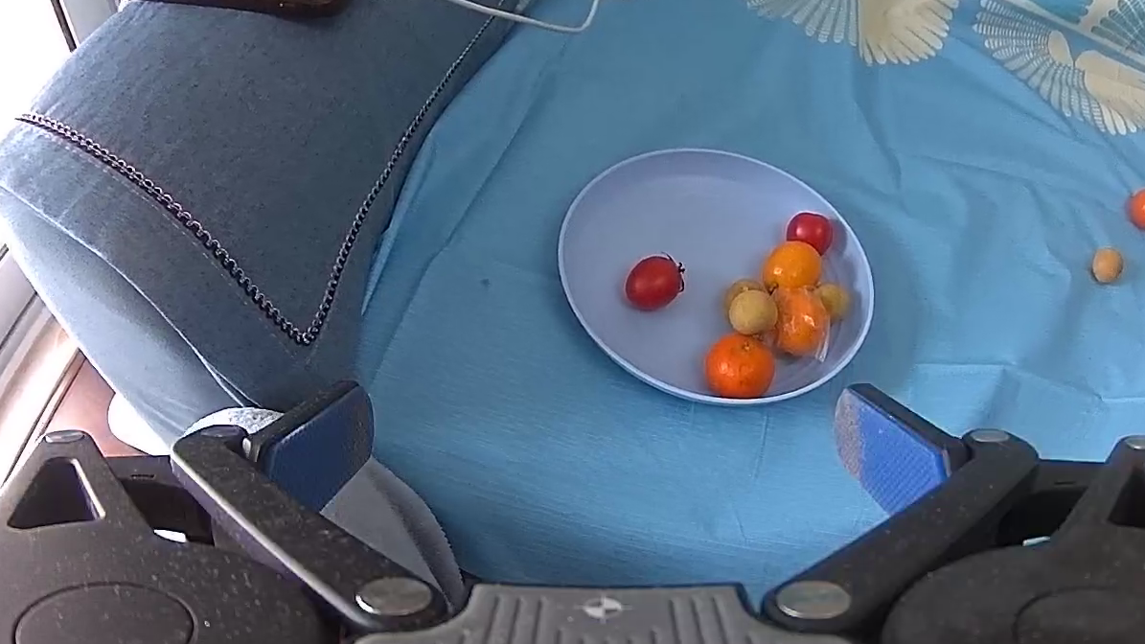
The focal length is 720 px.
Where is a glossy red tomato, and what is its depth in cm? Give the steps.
Location: (653, 282)
Endpoints: (624, 283), (684, 283)
Size in pixels = 684 - 624 = 60 px
Physical size ≈ 3.5 cm
Distance = focal length · physical size / size in pixels = 720 · 3.5 / 60 = 42.0 cm
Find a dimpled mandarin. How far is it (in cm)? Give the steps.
Location: (740, 365)
Endpoints: (704, 366), (774, 366)
Size in pixels = 774 - 704 = 70 px
Physical size ≈ 3.8 cm
Distance = focal length · physical size / size in pixels = 720 · 3.8 / 70 = 39.1 cm
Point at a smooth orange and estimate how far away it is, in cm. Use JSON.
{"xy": [792, 264], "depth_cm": 41.5}
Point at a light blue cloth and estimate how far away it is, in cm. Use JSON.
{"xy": [629, 488], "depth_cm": 34.7}
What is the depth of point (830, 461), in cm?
36.0
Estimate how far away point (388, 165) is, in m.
0.433
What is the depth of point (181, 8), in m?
0.332
